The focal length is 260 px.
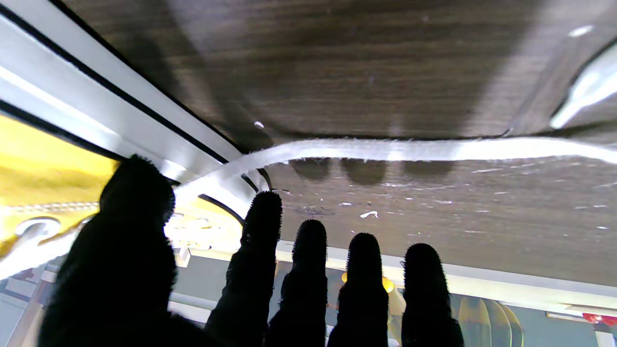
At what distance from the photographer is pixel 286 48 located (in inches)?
3.01

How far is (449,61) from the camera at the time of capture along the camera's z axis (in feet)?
0.234

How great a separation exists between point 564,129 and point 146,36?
0.140 meters

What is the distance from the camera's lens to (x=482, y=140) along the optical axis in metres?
0.100

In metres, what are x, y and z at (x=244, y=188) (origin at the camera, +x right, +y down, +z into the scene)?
(-0.030, 0.001, 0.144)

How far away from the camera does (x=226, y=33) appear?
0.247 feet

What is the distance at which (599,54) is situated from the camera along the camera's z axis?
61 millimetres

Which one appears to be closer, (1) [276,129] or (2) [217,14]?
(2) [217,14]

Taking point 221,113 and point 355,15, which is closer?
point 355,15

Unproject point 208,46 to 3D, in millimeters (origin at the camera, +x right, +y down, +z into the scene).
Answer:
(-28, -43, 81)

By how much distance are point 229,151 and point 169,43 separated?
0.059 meters

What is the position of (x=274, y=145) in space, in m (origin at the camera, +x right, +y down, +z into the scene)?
(-0.012, -0.020, 0.131)

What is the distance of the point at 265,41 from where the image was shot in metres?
0.075

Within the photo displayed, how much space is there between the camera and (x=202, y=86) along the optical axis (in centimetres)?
9.9

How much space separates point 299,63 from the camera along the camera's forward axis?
81mm

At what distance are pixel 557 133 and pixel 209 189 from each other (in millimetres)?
138

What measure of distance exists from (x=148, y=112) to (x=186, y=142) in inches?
0.75

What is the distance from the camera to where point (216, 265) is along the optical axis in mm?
563

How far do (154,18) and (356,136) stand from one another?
0.269ft
